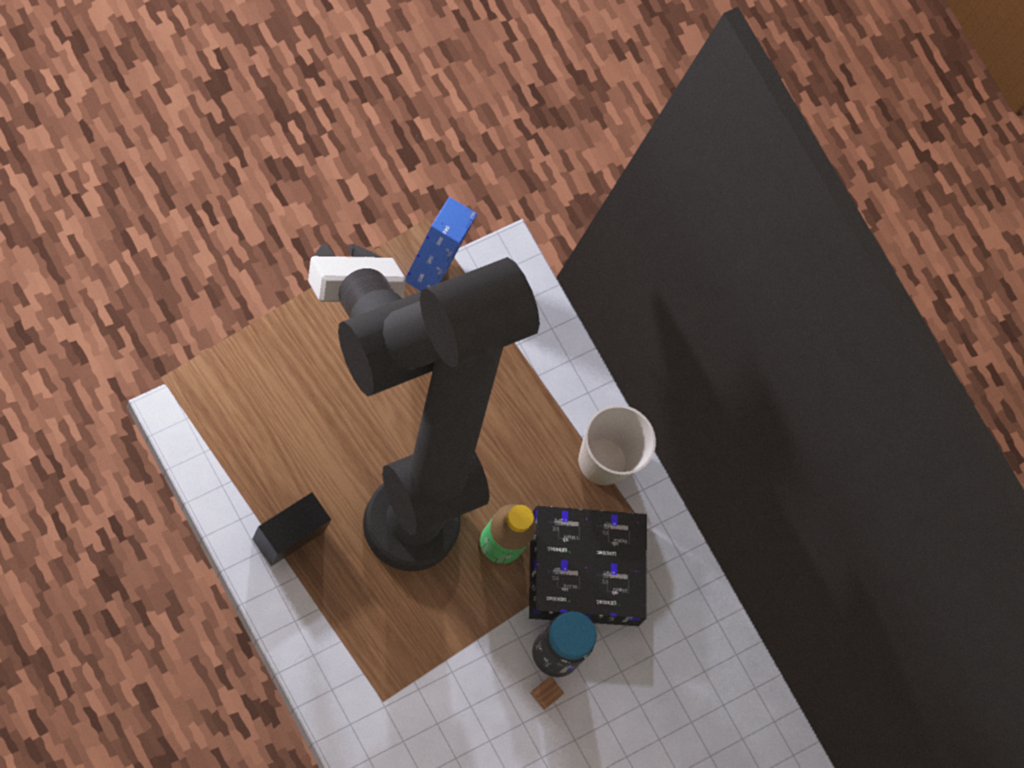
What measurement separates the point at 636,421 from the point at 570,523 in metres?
0.149

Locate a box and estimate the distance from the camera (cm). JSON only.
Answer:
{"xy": [440, 245], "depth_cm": 373.5}

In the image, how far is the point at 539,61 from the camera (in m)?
4.797

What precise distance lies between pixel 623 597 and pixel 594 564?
0.053 meters

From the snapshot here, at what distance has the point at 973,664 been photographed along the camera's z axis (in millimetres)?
3729

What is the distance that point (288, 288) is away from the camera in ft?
15.081

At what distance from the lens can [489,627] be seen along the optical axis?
3763 millimetres

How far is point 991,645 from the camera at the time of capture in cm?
366.3

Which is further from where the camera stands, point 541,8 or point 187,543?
point 541,8

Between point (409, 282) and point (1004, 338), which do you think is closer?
point (409, 282)

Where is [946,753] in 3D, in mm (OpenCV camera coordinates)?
(546, 464, 3910)

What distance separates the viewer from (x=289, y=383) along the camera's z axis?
380.8 centimetres

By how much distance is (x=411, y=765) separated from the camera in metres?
3.691

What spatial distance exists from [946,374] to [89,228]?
5.100 ft

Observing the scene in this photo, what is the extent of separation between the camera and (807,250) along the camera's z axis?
11.971 feet

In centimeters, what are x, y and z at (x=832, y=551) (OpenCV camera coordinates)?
(40.7, 21.3, 395.7)

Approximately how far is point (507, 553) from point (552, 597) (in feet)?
0.257

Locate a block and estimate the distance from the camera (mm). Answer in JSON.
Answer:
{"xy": [547, 693], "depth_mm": 3738}

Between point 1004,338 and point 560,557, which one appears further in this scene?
point 1004,338
